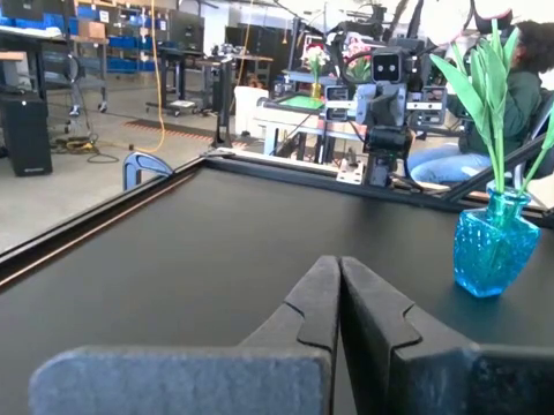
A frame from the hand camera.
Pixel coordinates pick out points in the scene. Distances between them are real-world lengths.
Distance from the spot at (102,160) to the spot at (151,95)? around 2.18 meters
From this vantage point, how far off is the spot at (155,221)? around 0.54 meters
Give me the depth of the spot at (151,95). around 5.53 meters
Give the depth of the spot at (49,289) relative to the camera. around 0.38 meters
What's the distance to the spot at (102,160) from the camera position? around 3.69 meters
